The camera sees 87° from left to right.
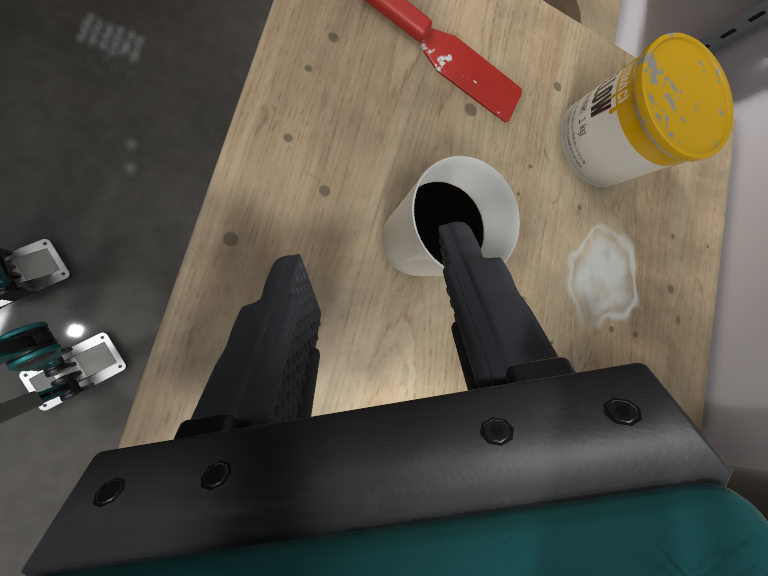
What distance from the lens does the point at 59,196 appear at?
1080 millimetres

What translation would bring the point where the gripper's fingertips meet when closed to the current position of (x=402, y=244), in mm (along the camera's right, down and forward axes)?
(19, -31, 190)

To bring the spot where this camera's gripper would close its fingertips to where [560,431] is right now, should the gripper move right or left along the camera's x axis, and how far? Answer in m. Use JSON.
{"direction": "right", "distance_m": 0.028}

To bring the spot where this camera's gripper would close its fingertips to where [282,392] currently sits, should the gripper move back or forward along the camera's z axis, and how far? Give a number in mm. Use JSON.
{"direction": "back", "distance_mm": 48}

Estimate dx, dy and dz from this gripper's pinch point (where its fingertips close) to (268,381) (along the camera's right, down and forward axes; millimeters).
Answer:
(-24, 28, -59)

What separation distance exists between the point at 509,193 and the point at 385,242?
0.12 meters

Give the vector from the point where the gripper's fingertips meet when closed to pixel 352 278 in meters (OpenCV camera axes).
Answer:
(-0.028, -0.003, 0.239)

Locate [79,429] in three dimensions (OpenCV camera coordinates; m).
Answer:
(-0.788, 0.366, 1.052)

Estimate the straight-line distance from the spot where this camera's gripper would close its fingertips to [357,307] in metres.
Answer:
0.24

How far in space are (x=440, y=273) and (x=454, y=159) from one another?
0.09 metres

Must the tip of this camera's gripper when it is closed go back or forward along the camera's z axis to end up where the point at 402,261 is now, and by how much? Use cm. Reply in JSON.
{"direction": "forward", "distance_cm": 21.8}

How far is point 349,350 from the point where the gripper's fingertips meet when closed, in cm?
24.3

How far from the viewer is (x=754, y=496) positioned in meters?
0.27

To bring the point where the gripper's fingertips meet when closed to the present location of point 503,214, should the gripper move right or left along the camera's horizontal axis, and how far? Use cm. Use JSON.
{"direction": "right", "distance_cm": 10.5}

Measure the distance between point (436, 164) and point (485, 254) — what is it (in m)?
0.09

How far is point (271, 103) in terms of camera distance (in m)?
0.38

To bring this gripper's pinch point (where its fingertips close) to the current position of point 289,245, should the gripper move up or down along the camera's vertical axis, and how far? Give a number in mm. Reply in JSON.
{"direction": "up", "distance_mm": 33}

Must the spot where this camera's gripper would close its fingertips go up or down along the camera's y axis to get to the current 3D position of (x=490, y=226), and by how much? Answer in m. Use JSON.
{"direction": "up", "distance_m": 0.049}

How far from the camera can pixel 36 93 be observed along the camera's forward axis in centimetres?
108.3

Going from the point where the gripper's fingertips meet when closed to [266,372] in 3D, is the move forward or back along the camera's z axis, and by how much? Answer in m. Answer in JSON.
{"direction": "back", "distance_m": 0.057}
